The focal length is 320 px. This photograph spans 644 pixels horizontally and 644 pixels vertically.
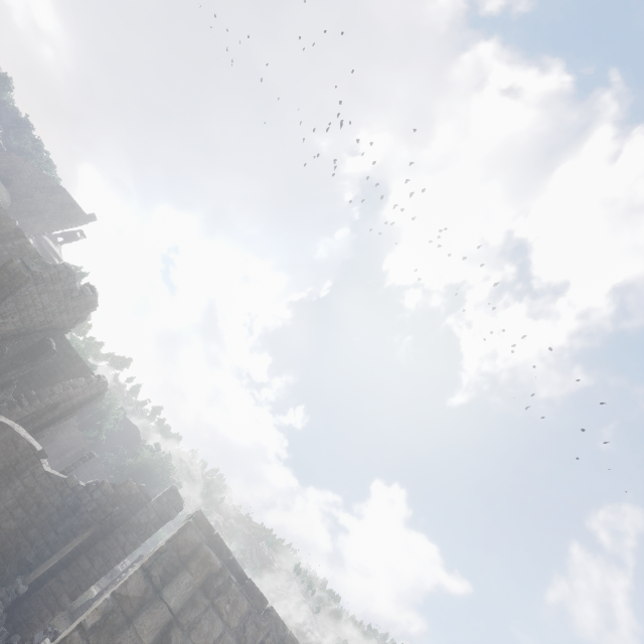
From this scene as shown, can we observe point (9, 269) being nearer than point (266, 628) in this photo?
No

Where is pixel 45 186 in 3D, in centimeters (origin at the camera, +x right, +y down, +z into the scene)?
(-4241, -2078, 4944)

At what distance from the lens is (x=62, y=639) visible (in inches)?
243

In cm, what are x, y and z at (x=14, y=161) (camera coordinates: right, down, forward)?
(-4445, -2321, 4656)

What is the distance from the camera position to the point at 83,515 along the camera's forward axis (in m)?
15.0

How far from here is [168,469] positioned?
142 ft

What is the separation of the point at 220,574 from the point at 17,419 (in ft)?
65.1

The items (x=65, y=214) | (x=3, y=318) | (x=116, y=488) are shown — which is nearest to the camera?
(x=3, y=318)

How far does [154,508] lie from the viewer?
1609 centimetres

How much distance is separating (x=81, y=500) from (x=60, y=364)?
47.4 feet

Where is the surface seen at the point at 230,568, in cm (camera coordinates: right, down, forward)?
(-226, 611, 800)

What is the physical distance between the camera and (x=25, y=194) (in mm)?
47875

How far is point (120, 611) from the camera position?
21.9 ft

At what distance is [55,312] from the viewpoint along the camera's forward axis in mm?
13992

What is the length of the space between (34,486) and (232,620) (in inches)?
521

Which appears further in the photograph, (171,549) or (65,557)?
(65,557)

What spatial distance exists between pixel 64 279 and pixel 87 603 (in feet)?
78.3

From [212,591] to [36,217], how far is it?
62.4m

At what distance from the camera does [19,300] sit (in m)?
12.1

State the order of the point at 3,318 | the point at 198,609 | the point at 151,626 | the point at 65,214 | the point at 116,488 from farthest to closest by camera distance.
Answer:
the point at 65,214 > the point at 116,488 > the point at 3,318 > the point at 198,609 > the point at 151,626

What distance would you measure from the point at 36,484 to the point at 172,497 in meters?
5.88

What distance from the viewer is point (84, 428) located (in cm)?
4322

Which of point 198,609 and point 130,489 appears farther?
point 130,489
